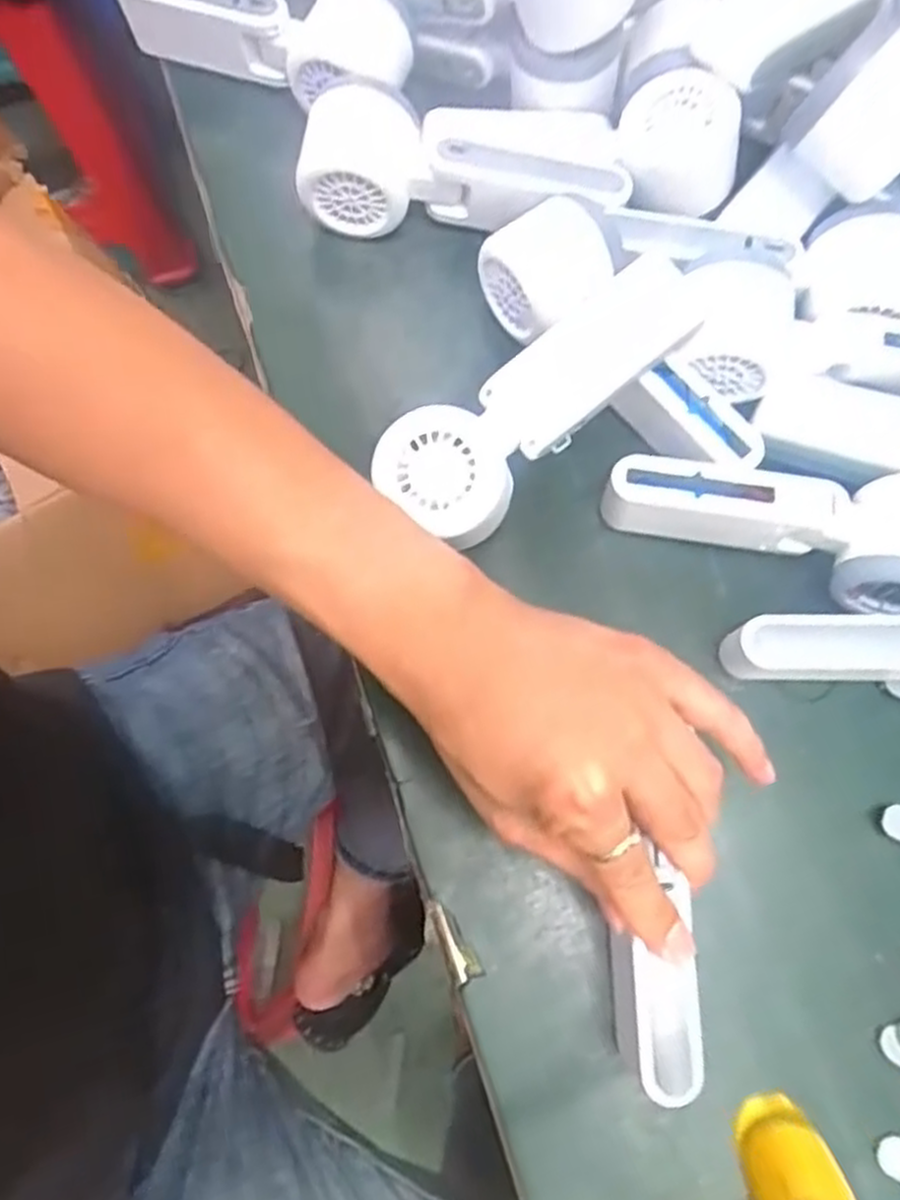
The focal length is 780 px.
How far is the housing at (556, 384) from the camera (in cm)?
34.8
